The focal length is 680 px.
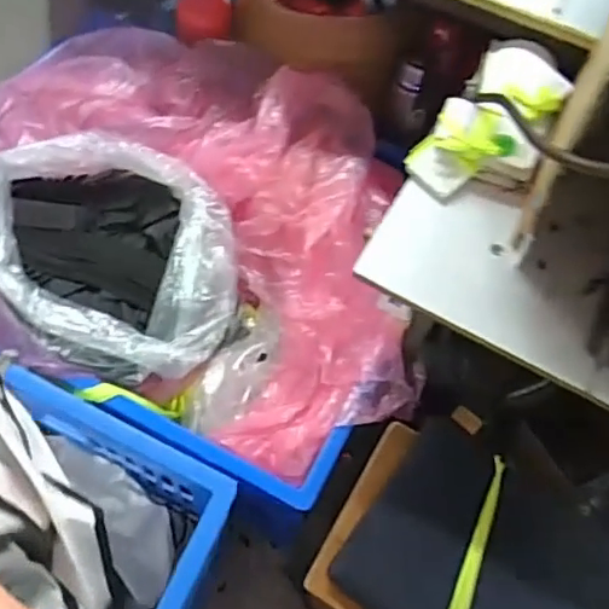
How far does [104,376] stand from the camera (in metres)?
0.963

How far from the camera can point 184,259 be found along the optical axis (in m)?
1.044

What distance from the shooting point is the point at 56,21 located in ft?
3.847

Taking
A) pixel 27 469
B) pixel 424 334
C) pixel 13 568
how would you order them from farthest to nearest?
pixel 424 334 → pixel 27 469 → pixel 13 568

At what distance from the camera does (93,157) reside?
1.027m

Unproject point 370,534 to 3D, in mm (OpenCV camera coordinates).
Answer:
(81, 287, 874)

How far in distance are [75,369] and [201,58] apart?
1.937 ft

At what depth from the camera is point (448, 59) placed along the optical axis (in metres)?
1.106

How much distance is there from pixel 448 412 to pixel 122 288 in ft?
2.103

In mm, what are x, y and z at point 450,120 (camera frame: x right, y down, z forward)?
(170, -218, 800)

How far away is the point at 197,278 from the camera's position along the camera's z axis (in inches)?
41.14

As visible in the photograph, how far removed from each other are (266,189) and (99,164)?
264 millimetres

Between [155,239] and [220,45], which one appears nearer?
[155,239]

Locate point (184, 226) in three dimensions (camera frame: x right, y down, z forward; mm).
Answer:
(-190, -123, 1059)

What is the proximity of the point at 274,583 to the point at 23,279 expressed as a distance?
2.327 ft

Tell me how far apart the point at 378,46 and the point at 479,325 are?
55.8 centimetres

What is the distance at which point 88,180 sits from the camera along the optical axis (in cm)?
110.9

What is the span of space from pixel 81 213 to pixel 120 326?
228mm

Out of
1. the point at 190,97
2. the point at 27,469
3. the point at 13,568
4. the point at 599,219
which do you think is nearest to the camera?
the point at 13,568

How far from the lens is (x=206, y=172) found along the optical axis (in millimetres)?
1079

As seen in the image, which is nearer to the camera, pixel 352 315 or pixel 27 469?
pixel 27 469

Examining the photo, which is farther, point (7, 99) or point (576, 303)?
point (7, 99)

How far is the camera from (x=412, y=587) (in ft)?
2.752
